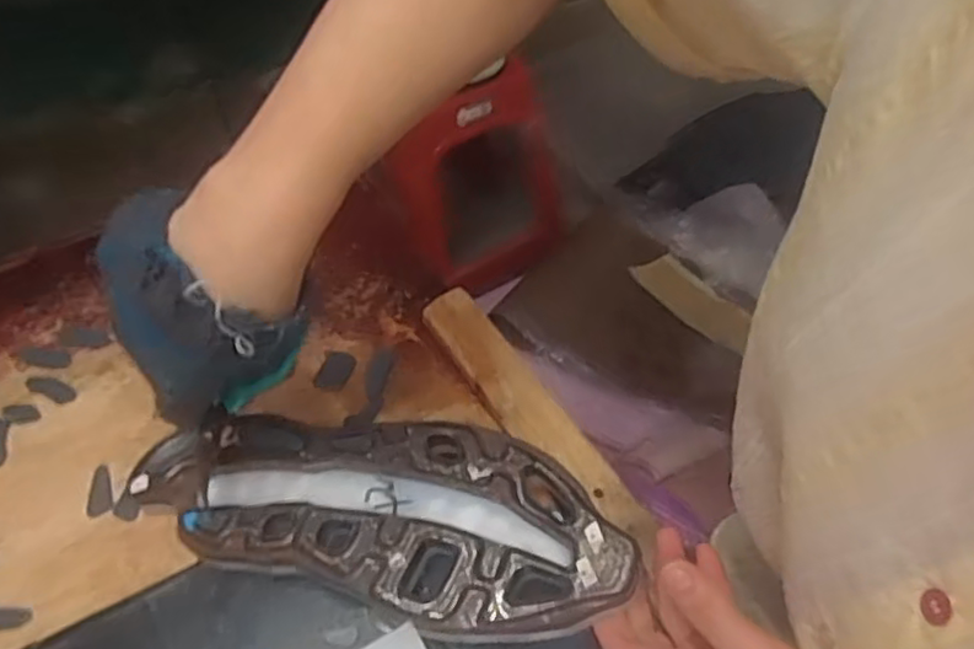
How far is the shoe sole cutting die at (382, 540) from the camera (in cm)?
43.3
